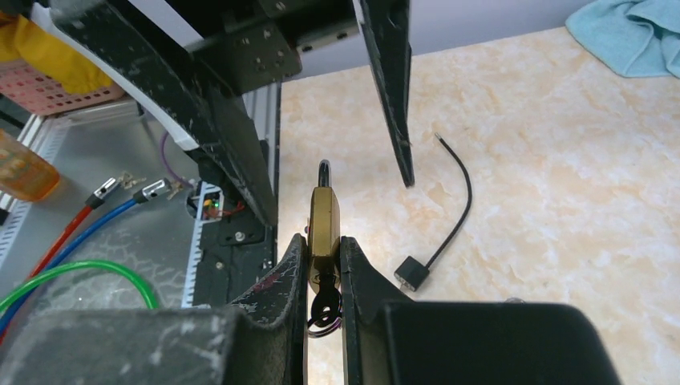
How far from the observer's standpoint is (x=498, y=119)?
56.2cm

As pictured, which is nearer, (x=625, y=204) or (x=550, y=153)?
(x=625, y=204)

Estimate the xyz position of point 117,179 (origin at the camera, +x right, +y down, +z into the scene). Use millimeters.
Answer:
(-394, -28, 608)

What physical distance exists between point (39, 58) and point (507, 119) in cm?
81.4

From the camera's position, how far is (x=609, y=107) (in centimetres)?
53.8

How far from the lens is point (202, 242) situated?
526 mm

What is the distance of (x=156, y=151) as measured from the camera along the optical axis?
2.144 feet

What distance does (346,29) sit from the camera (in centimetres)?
18.1

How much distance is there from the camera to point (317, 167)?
22.64 inches

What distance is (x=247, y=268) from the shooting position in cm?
49.3

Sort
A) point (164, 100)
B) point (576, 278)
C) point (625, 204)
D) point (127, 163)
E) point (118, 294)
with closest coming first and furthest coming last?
point (164, 100)
point (576, 278)
point (625, 204)
point (118, 294)
point (127, 163)

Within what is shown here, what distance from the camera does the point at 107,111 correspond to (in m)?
0.748

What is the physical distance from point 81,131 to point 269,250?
547mm

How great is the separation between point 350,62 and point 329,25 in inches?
23.15

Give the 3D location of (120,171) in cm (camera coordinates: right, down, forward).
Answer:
(-41.0, -4.4, 64.2)

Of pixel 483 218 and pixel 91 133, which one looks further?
pixel 91 133

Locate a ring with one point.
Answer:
(323, 333)

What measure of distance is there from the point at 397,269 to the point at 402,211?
0.316 ft
